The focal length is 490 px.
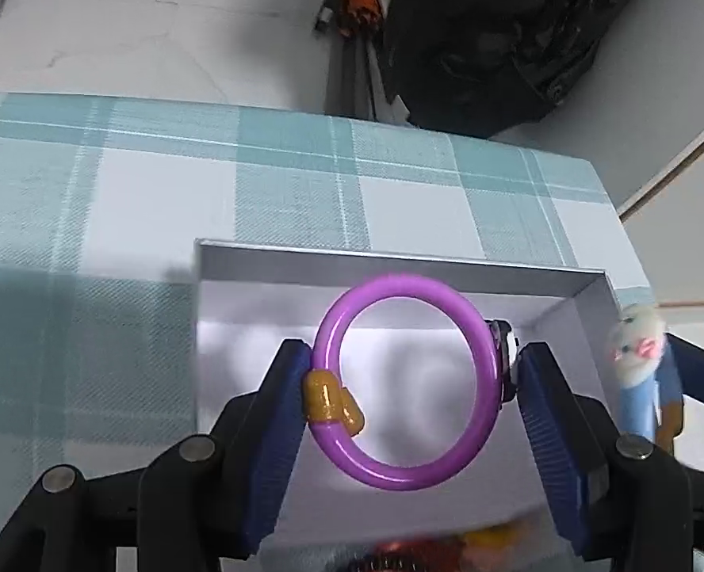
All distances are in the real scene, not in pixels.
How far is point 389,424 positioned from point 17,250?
0.602 ft

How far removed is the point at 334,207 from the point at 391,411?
11.1 cm

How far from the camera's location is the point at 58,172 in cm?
20.7

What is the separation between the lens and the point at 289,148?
266 millimetres

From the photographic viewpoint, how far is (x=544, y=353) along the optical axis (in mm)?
105

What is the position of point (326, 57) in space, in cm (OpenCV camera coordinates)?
(-6.6, -49.8, 99.2)

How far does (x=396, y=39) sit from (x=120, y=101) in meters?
0.396

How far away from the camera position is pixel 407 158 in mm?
293

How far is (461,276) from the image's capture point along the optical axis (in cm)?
19.3

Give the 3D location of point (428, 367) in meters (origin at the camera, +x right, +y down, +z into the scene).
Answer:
(0.035, 0.038, 0.226)

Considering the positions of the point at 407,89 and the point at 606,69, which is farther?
the point at 407,89

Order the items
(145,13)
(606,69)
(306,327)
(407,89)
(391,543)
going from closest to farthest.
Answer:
(391,543)
(306,327)
(606,69)
(407,89)
(145,13)

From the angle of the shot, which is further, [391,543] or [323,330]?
[391,543]

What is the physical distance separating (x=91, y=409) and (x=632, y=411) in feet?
0.606

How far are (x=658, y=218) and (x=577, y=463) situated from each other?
49.8cm

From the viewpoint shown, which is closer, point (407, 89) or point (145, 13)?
point (407, 89)

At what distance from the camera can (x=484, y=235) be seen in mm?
282

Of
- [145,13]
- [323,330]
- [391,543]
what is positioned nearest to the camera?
[323,330]

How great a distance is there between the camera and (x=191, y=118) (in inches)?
9.93

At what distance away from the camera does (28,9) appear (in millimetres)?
765

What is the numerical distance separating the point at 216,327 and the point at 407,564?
123mm

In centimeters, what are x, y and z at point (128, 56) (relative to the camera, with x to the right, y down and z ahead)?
(-44.9, -42.7, 80.5)

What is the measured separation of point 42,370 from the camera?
167 millimetres
